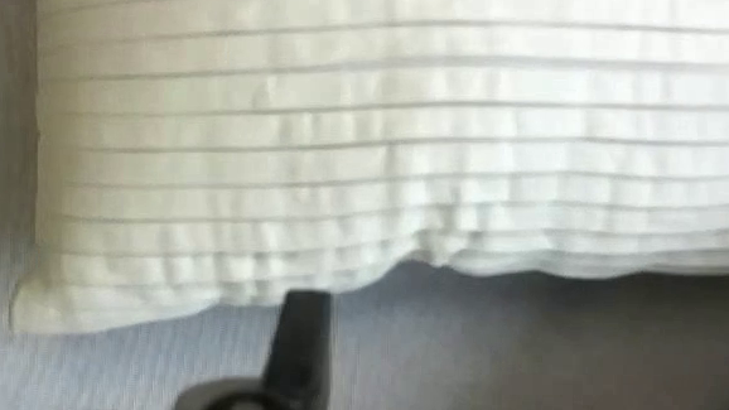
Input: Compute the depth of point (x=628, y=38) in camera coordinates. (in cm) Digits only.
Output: 33.6
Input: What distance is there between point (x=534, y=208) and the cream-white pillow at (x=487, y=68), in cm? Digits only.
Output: 5.6
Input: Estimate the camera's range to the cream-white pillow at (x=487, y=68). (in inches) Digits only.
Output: 13.1
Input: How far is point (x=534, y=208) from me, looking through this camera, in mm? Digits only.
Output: 348
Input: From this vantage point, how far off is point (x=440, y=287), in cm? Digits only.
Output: 44.2
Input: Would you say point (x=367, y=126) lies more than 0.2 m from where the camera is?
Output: yes
